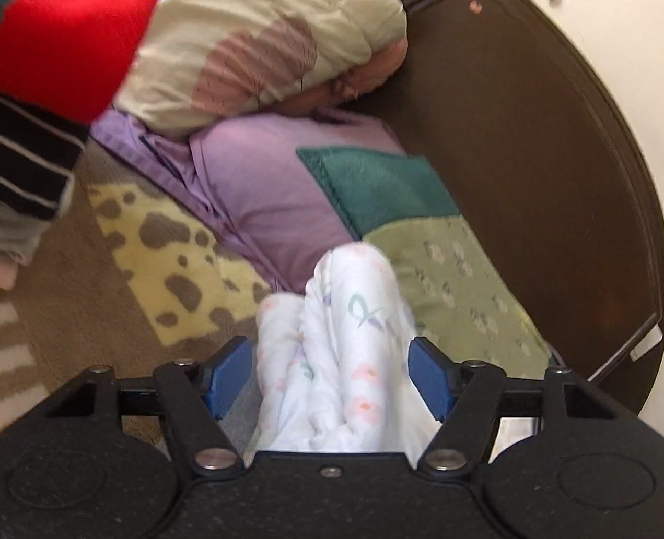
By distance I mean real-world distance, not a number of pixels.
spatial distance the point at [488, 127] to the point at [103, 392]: 648 millimeters
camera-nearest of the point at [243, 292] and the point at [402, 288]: The point at [243, 292]
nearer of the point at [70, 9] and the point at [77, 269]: The point at [70, 9]
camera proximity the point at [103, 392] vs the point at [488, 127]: The point at [103, 392]
